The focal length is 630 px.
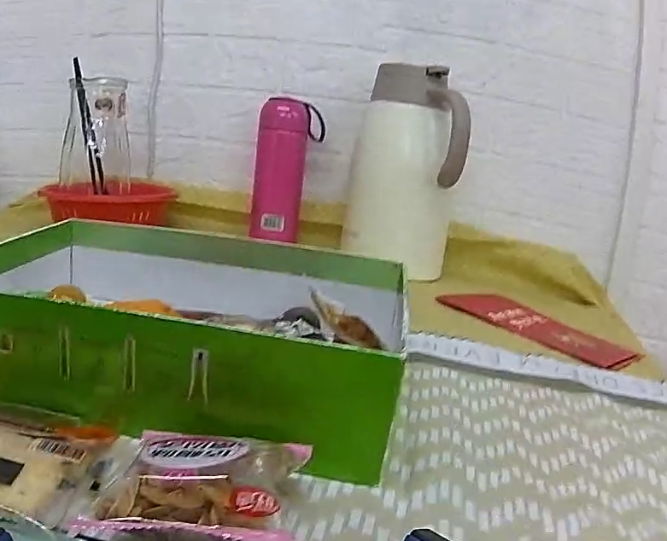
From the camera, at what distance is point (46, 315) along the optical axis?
0.969ft

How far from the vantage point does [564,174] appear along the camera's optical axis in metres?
0.83

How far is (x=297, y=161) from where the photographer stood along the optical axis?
2.638ft

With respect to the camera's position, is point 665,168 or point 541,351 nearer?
point 541,351

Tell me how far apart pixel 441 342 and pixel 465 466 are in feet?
0.69

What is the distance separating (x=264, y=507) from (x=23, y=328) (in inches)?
6.69

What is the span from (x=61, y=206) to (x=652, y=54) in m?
0.81

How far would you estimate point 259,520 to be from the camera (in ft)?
0.69

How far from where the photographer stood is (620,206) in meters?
0.83

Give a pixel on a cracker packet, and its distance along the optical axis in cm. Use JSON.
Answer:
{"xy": [4, 470], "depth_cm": 23.6}

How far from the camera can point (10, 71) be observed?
2.871 ft

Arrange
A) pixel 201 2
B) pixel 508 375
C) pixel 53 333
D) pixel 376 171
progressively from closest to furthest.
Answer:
1. pixel 53 333
2. pixel 508 375
3. pixel 376 171
4. pixel 201 2

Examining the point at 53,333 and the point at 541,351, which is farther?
the point at 541,351

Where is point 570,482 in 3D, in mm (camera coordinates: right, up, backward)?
(138, -112, -329)

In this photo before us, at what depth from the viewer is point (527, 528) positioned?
27.9cm

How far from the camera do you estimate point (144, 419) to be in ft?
0.99

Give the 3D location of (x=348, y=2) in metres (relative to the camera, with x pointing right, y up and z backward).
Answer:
(0.032, 0.366, -0.817)

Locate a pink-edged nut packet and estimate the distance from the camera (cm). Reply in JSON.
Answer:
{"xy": [201, 496], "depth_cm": 21.4}

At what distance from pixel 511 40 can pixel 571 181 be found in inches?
8.01
